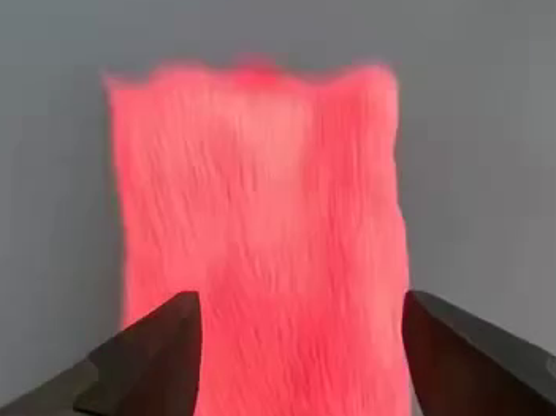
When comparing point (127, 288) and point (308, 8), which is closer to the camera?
point (127, 288)

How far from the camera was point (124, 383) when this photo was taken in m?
0.064

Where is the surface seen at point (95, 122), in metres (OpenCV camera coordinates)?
(-0.058, -0.027, 0.161)

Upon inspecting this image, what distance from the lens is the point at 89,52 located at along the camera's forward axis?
0.545 feet

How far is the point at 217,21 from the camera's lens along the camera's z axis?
0.637 feet

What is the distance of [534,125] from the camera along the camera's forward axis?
0.276 meters

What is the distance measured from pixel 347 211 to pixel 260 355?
0.176 feet

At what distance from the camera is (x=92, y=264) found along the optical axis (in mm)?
149

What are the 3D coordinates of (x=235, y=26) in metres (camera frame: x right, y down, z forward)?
(-0.017, -0.069, 0.198)

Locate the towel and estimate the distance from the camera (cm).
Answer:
(258,255), 16.0 cm

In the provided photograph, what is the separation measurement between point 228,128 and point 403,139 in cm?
9.1

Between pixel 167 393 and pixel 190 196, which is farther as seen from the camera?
pixel 190 196

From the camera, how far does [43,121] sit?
0.153 m

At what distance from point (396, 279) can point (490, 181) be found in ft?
0.351

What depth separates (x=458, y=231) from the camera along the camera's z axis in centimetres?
22.7

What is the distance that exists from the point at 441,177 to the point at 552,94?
0.111 m

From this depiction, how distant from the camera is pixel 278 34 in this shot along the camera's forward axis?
20.7 cm

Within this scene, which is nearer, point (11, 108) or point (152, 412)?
point (152, 412)
